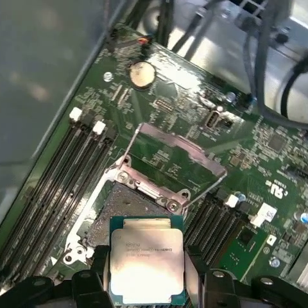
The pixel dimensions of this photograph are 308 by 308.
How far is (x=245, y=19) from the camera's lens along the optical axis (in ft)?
0.742

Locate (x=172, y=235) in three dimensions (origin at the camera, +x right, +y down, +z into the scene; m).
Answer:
(0.011, 0.049, 0.154)

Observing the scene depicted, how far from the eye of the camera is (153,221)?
0.159 meters

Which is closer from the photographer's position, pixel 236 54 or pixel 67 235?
pixel 67 235

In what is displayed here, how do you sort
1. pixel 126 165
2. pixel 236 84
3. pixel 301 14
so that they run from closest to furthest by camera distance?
pixel 301 14
pixel 126 165
pixel 236 84

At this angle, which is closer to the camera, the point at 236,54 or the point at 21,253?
the point at 21,253

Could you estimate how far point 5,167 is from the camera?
6.33 inches

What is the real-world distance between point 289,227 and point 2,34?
23.7 cm

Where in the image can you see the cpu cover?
(183,146)

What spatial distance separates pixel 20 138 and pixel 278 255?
0.219 m

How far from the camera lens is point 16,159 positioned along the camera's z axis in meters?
0.171

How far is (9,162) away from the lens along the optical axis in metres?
0.163

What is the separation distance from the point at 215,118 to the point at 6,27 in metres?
0.150

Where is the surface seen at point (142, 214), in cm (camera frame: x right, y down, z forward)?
(-1.0, 4.8, 20.5)

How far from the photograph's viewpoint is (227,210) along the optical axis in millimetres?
207

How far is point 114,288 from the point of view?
0.481 feet

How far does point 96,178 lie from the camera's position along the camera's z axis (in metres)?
0.205

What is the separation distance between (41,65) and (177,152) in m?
0.120
